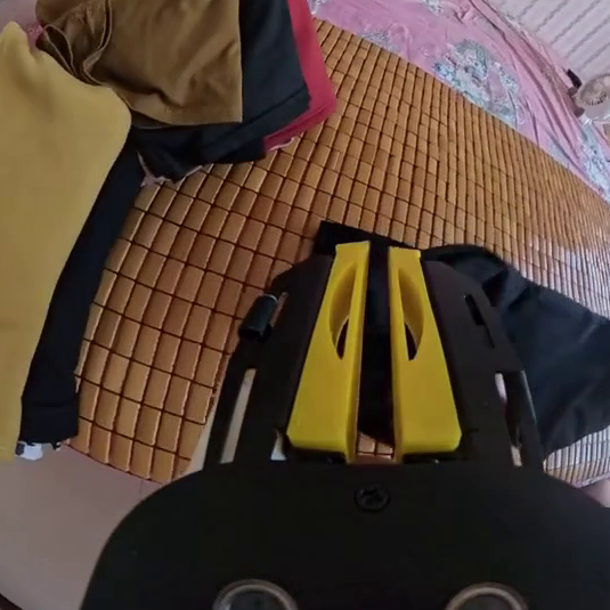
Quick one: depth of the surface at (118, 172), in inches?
The depth is 10.4 in.

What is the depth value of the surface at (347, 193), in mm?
443 mm, roughly.

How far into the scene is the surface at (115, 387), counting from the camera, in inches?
Estimated at 12.7 in.

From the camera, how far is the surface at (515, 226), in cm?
Around 53.3 cm.

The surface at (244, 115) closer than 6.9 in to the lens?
no

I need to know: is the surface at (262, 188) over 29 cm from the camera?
yes

